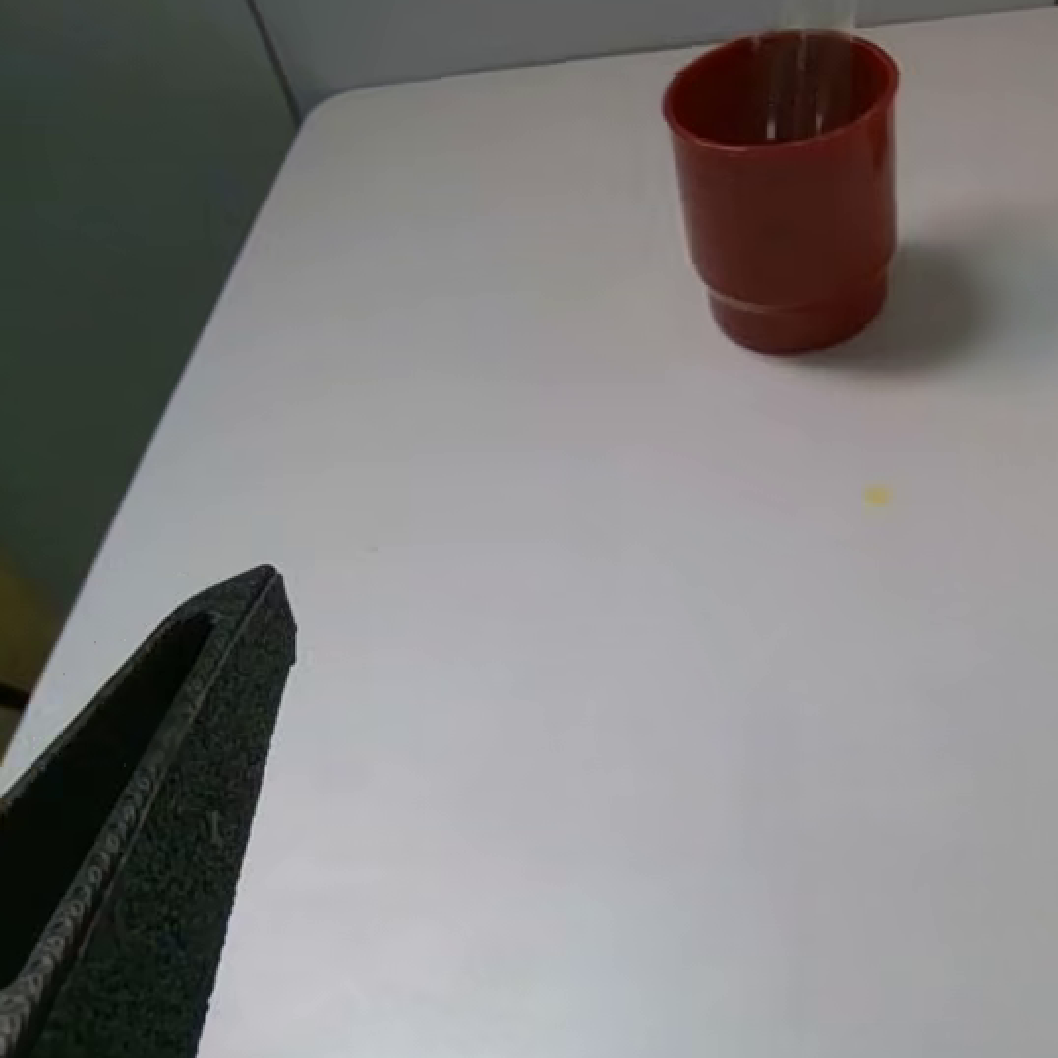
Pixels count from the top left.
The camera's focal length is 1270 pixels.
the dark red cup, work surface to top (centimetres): 8.4
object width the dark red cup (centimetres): 7.4
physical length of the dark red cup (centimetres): 11.0
